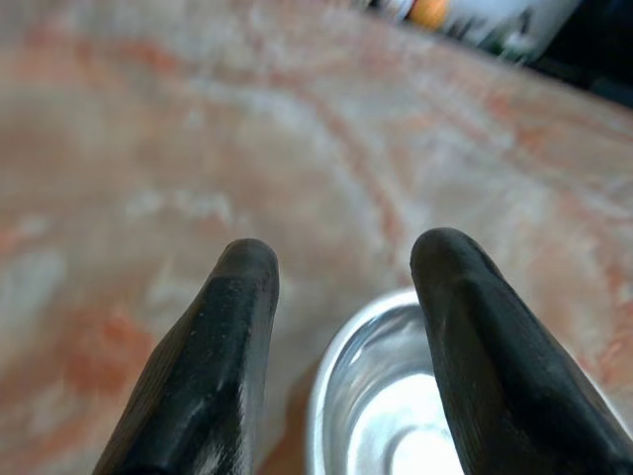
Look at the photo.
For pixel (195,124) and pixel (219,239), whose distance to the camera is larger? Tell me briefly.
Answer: Pixel (195,124) is further away.
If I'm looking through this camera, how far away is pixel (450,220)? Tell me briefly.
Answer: The camera is 322 millimeters from pixel (450,220).
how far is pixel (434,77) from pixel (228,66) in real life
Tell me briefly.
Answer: I'd say 293 millimeters.
